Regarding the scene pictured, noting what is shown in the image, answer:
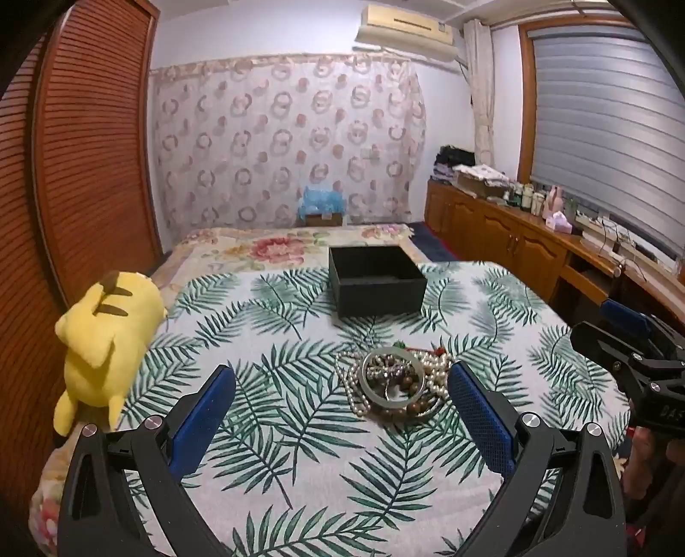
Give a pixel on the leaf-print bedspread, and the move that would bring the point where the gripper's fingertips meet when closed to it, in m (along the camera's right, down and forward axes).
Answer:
(300, 326), offset (-0.057, 0.013, 0.227)

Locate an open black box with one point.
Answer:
(377, 279)

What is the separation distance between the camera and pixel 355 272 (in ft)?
1.54

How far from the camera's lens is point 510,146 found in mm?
1569

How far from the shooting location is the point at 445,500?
0.16 m

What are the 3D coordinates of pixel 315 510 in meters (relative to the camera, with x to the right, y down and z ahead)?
(-0.022, 0.175, 0.156)

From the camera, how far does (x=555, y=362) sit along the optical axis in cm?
28.5

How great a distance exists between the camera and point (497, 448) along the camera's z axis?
2.40 inches

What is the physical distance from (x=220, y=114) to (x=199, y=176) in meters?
0.54

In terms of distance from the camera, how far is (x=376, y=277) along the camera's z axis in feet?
1.56

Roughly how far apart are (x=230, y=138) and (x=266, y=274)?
6.095 ft

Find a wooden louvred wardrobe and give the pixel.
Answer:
(86, 150)

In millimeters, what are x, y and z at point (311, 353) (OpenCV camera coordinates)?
(-38, 76, 315)

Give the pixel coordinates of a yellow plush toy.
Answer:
[107, 343]

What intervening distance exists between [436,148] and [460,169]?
0.52 meters

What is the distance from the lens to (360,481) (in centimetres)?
18.1

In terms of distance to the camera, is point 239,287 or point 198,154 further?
point 198,154

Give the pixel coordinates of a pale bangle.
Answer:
(393, 377)

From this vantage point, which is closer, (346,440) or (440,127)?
(346,440)

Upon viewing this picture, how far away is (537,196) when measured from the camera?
1331 millimetres

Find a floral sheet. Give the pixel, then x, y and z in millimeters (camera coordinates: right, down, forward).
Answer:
(266, 249), at (-381, -212, 1271)

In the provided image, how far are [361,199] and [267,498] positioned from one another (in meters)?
2.26

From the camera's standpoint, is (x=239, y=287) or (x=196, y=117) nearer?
(x=239, y=287)
